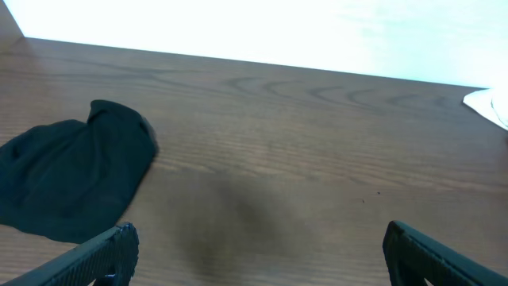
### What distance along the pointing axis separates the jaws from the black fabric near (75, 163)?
0.247 metres

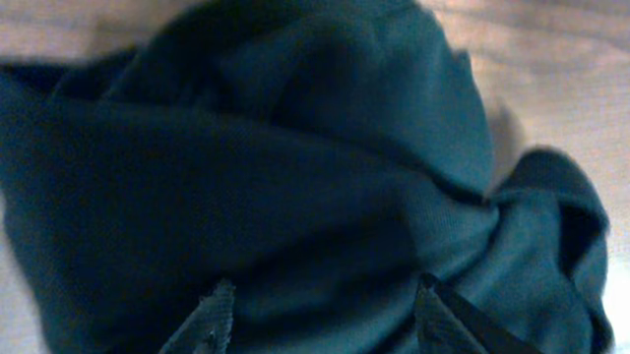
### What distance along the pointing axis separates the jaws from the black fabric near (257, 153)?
0.028 metres

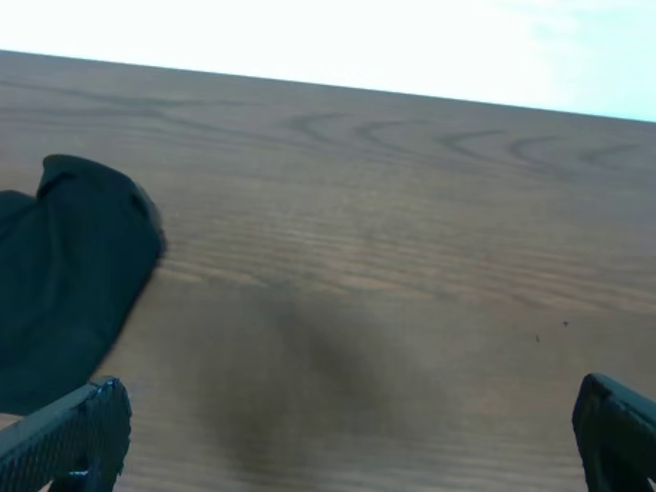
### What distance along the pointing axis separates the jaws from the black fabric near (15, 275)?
0.243 metres

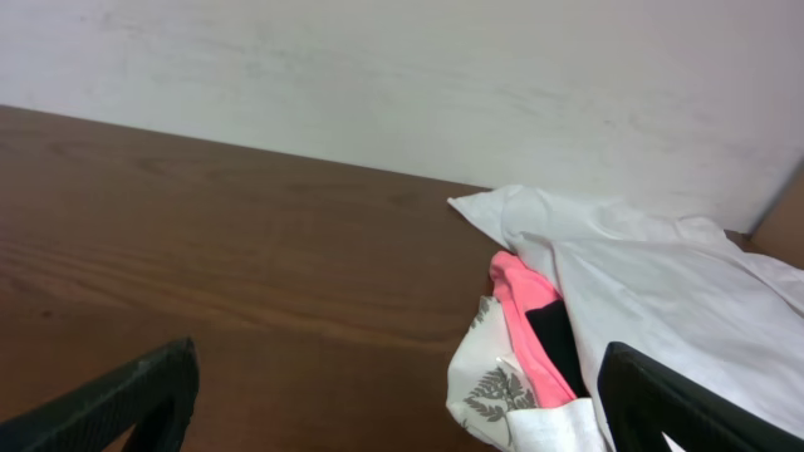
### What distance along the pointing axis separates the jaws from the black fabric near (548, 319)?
0.197 metres

